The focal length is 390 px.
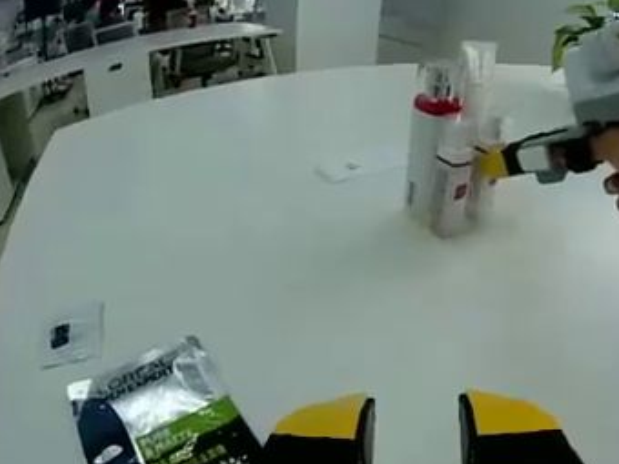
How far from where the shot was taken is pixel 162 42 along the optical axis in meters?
2.059

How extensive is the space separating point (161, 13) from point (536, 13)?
331.7 centimetres

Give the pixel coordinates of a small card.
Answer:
(71, 333)

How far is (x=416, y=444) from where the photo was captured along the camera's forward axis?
200 millimetres

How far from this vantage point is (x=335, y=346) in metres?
0.268

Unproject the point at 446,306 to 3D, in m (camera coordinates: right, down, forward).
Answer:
(0.108, 0.061, 0.290)

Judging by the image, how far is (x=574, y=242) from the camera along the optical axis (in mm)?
341

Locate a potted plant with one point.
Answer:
[592, 22]

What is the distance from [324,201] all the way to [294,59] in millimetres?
2431

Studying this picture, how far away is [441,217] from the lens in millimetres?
349

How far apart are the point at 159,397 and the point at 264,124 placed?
503 millimetres

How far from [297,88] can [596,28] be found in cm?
81.1

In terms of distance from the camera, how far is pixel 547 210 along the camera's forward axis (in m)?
0.395

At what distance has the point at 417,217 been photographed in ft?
1.255

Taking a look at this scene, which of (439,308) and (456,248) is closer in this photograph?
(439,308)

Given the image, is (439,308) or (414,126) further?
(414,126)

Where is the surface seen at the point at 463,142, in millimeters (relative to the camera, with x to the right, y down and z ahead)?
(134, -80, 314)

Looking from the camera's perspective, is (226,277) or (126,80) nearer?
(226,277)

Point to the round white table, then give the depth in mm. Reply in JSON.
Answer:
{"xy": [230, 252], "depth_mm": 364}

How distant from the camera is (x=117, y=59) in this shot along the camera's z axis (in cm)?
178.2
